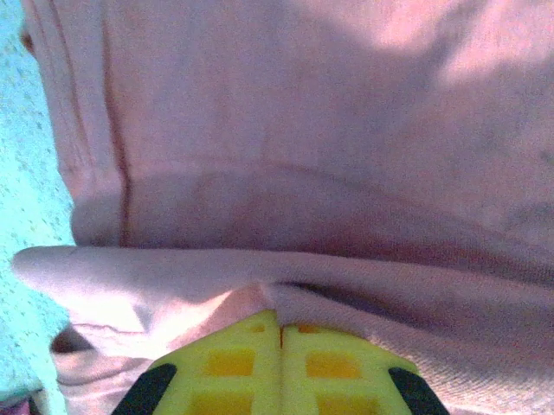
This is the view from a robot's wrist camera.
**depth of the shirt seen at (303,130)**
Approx. 119 millimeters

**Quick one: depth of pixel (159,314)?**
Approx. 122 millimeters

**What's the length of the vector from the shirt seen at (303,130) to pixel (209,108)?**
Approx. 40 millimeters

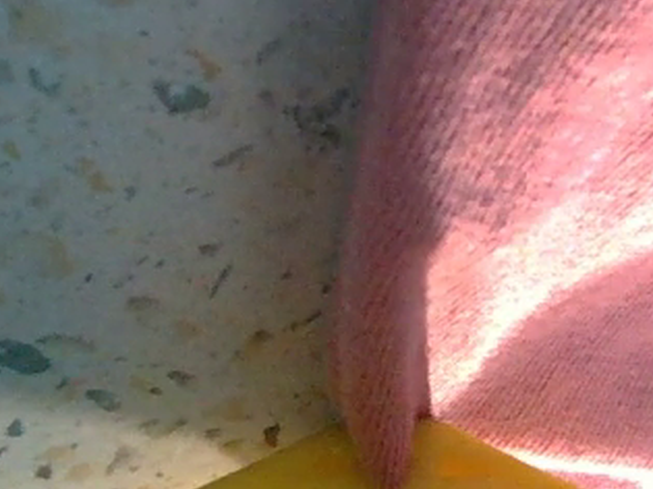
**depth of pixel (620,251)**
Approx. 87 millimeters

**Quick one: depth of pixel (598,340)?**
Approx. 95 millimeters

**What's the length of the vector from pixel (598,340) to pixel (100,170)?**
Approx. 62 millimeters

